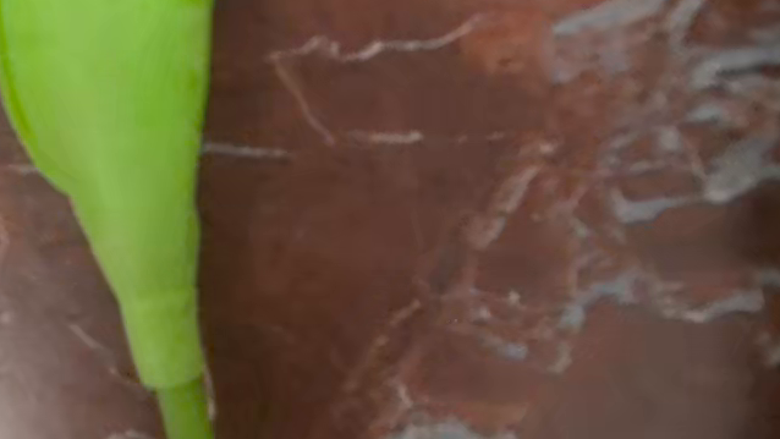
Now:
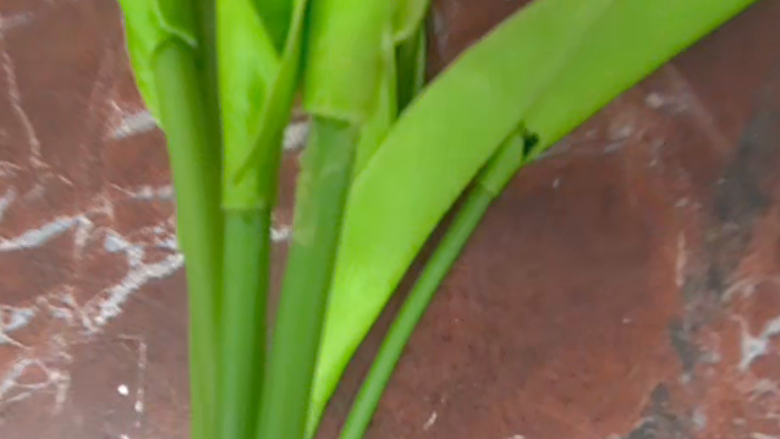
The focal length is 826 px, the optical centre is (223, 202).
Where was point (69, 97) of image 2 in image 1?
[309, 347]
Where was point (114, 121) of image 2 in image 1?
[390, 422]
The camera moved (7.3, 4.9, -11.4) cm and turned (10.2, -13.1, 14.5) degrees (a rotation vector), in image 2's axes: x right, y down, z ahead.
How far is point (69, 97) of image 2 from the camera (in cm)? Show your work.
Same point in image 1: (309, 347)
Lens distortion: small, but non-square pixels can throw off triangulation
Depth by eye ≈ 19.9 cm
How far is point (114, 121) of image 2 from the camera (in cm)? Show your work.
Same point in image 1: (390, 422)
Lens distortion: small, but non-square pixels can throw off triangulation
Depth by eye ≈ 19.6 cm
